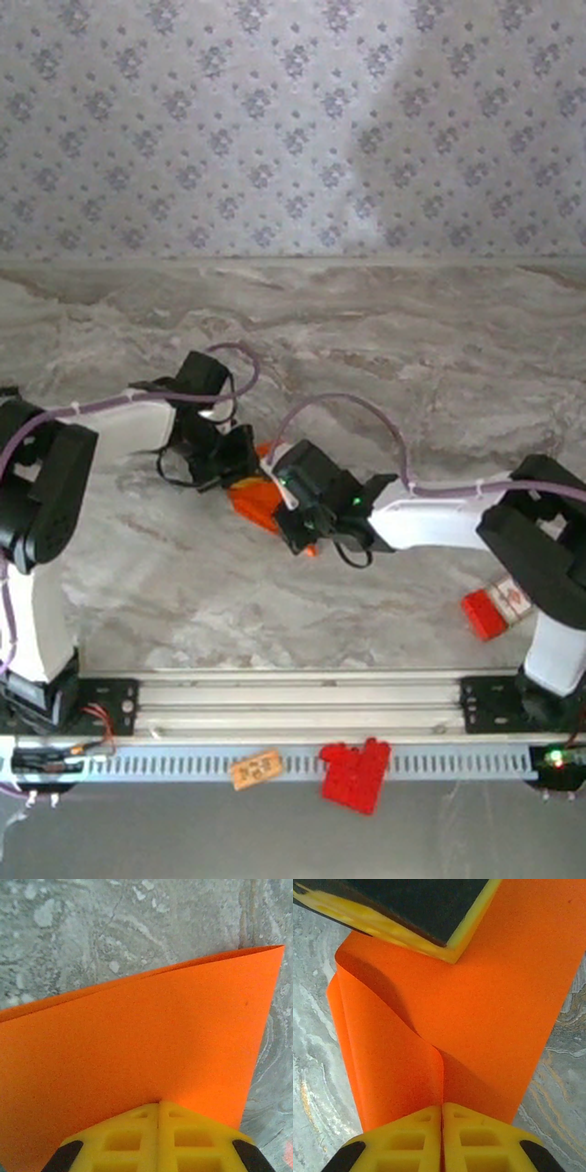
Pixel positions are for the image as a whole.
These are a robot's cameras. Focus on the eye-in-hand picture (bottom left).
The gripper tips — how far from the paper located at (137, 1037) (cm)? Round it. Write numbers in words.
Answer: four centimetres
